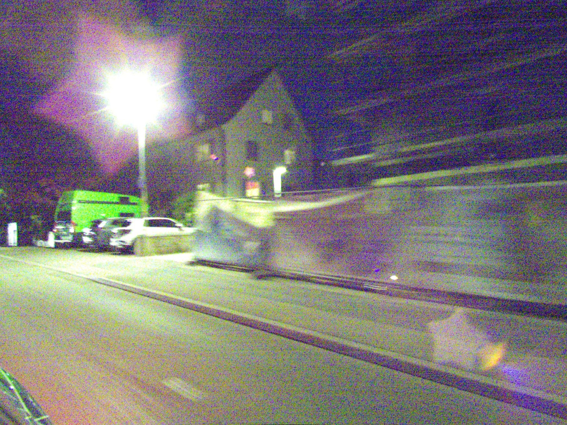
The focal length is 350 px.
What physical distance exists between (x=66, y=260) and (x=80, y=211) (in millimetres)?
5488

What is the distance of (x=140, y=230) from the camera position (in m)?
15.4

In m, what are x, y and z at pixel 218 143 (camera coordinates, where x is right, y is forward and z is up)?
(-4.41, 24.07, 4.56)

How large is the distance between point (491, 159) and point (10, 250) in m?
25.4

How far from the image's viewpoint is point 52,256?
16385 millimetres

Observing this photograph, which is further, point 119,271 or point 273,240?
point 119,271

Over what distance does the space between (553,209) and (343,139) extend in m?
9.50

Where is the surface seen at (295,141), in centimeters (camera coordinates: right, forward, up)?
(95, 2857, 558)

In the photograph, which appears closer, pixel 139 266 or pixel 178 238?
pixel 139 266

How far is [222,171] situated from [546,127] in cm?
1846

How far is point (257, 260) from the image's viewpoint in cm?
894

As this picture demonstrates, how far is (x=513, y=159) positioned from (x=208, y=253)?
30.2ft

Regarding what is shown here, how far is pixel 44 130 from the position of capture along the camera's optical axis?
27304mm

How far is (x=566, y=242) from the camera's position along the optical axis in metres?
4.77

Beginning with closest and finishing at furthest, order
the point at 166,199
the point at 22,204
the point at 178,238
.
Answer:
the point at 178,238, the point at 22,204, the point at 166,199

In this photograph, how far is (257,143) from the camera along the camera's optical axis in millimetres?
25518

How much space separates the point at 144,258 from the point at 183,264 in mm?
3402

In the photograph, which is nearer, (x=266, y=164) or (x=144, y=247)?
(x=144, y=247)

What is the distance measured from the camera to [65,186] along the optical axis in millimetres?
22101

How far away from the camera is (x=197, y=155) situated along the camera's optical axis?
1023 inches

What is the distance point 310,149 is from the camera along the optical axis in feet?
98.5

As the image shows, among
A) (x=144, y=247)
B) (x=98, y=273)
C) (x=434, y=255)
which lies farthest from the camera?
(x=144, y=247)

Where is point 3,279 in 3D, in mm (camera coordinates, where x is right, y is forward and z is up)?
(-7558, 9773, -1764)
